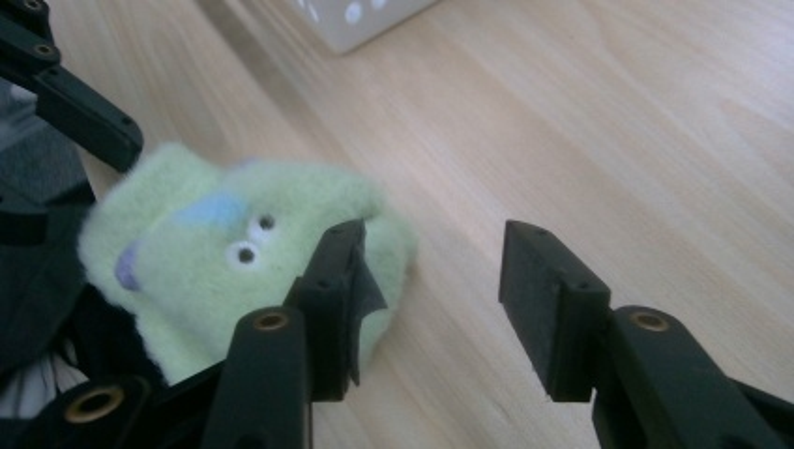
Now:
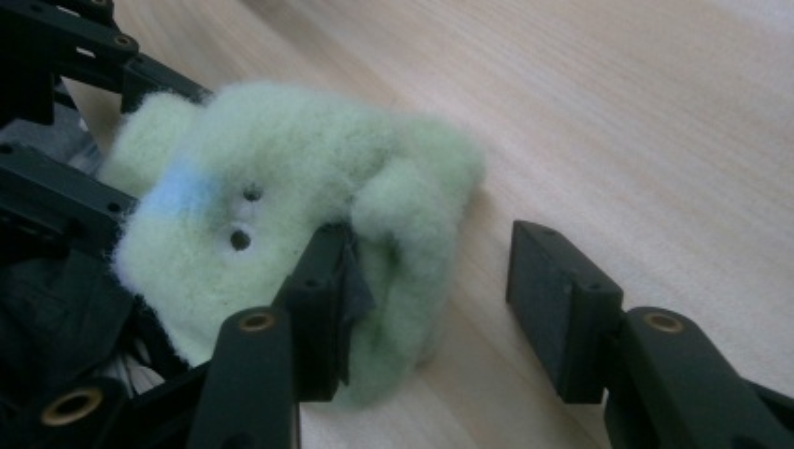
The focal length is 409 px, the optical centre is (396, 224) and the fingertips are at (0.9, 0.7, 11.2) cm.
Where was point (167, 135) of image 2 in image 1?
[178, 179]
